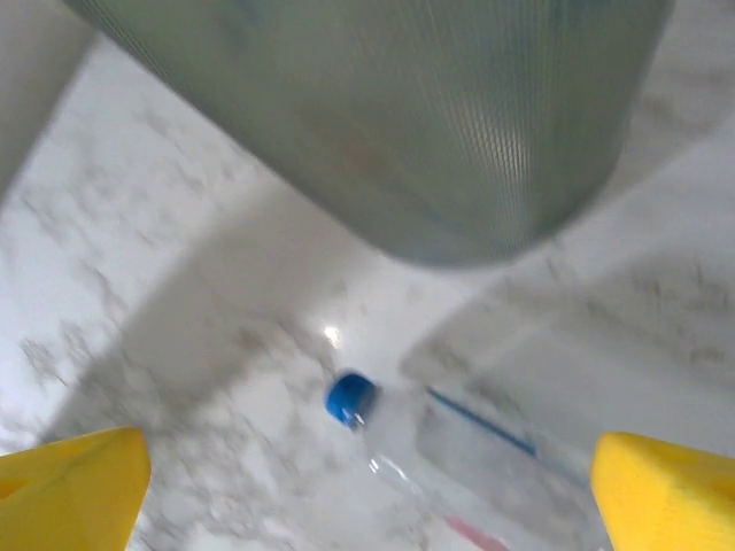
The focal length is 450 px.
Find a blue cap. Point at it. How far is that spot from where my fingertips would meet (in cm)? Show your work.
Where the fingertips would meet: pixel (370, 453), depth ~ 9.3 cm
Blue cap: pixel (350, 395), depth ~ 26.3 cm
Forward = object depth - fingertip depth = 26.3 - 9.3 = 17.0 cm
Right of the fingertips ~ -1.0 cm
Down from the fingertips ~ 3.2 cm
Total distance = sqrt(forward**2 + right**2 + down**2) = sqrt(17.0**2 + (-1.0)**2 + 3.2**2) = 17.3 cm
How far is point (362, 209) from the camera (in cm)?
22.4
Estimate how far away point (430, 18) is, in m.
0.108
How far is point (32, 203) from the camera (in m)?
0.507
